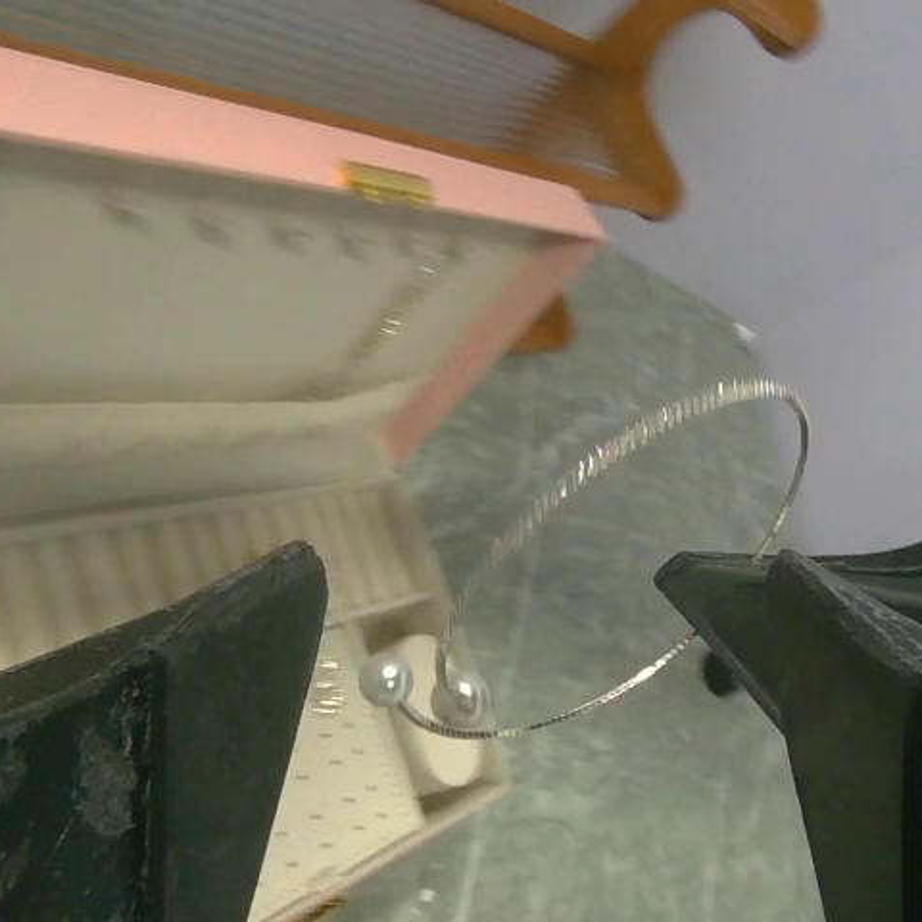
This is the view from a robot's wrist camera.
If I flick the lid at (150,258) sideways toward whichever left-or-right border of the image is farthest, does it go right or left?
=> right
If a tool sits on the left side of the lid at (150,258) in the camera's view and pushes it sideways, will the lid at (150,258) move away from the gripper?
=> no
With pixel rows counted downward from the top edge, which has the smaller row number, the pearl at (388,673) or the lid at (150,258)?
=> the lid
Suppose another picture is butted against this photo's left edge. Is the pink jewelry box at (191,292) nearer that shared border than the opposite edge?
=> yes
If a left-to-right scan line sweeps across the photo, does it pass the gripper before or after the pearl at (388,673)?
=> after
